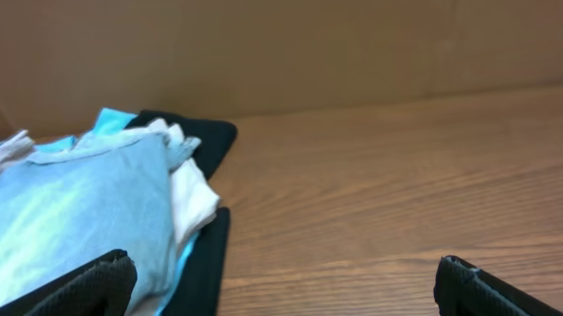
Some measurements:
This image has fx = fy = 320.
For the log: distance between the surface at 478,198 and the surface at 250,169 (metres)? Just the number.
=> 0.286
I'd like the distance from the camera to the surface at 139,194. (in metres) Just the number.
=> 0.306
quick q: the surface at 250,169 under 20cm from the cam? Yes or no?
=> no
